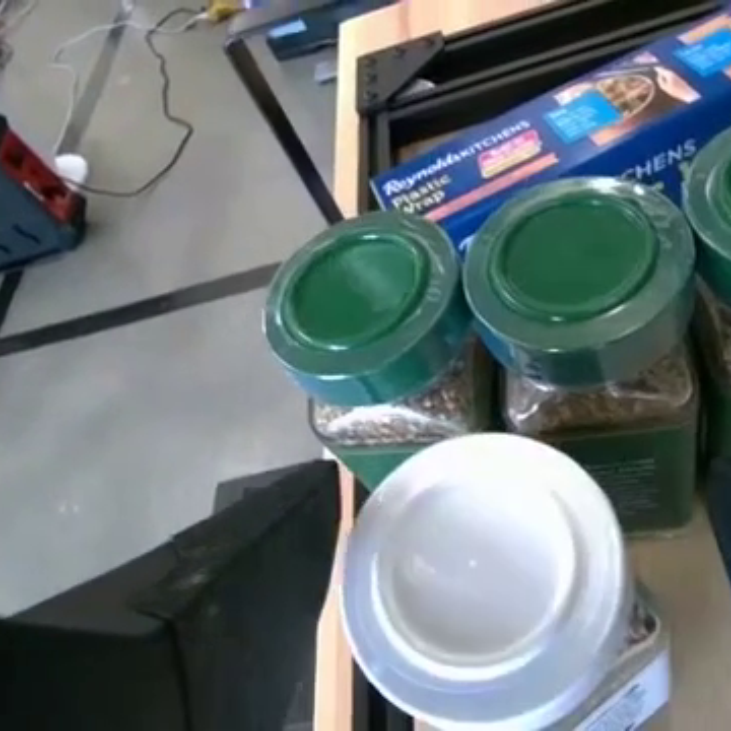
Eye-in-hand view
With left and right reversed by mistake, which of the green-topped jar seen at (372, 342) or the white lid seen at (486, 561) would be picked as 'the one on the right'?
the green-topped jar

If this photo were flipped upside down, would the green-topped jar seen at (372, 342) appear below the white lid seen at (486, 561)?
yes

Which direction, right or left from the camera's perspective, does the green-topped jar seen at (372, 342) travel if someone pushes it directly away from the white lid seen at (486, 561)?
left

